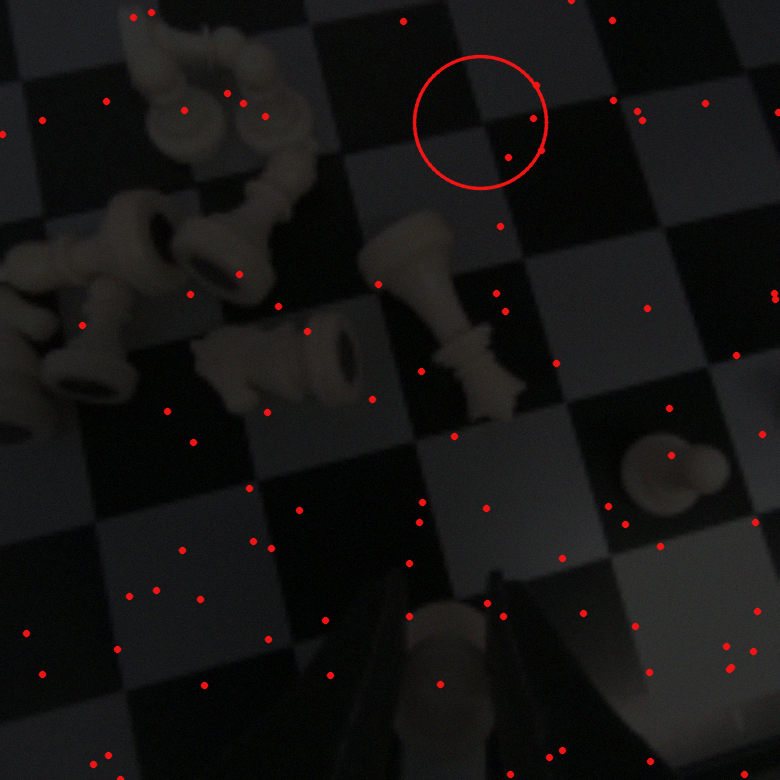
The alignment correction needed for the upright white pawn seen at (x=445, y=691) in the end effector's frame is 0.0 cm left and 0.3 cm down.
